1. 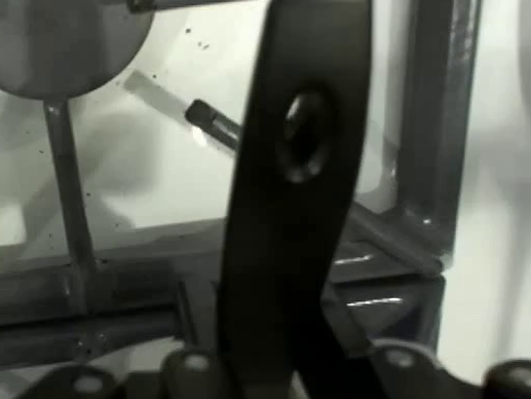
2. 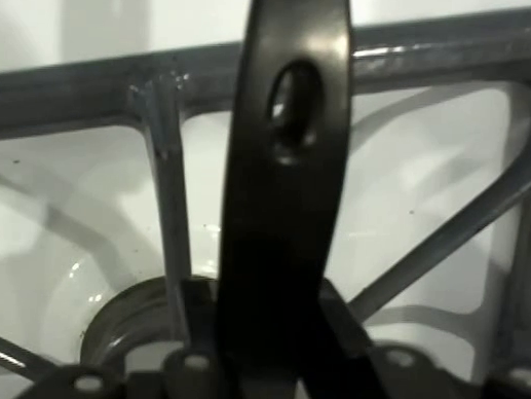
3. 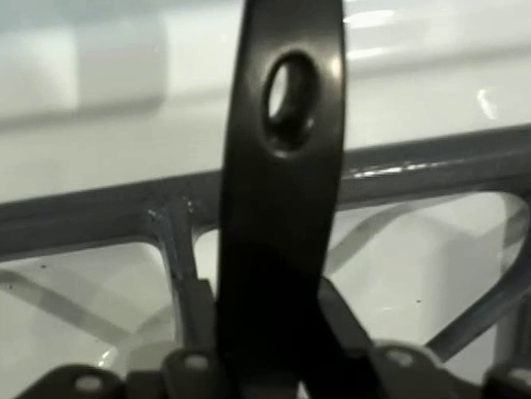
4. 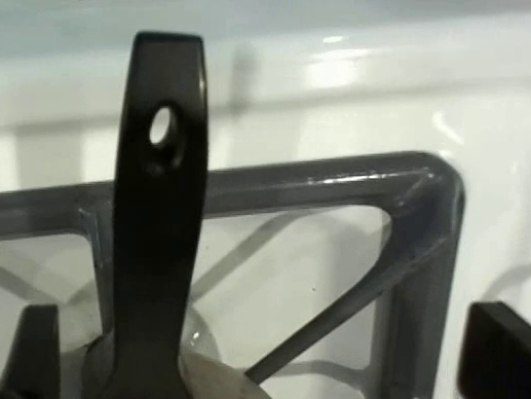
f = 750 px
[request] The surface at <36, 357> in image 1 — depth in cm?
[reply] roughly 26.2 centimetres
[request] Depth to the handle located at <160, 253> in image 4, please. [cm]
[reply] roughly 18.9 centimetres
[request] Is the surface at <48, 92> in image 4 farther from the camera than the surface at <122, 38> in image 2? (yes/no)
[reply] yes
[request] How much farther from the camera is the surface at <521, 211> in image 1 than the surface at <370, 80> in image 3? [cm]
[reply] 7.8 centimetres
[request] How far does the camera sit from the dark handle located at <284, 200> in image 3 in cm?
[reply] roughly 13.4 centimetres
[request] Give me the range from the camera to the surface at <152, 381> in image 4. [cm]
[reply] roughly 21.6 centimetres
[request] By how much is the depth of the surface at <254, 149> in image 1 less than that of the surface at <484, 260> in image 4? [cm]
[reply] 18.6 centimetres
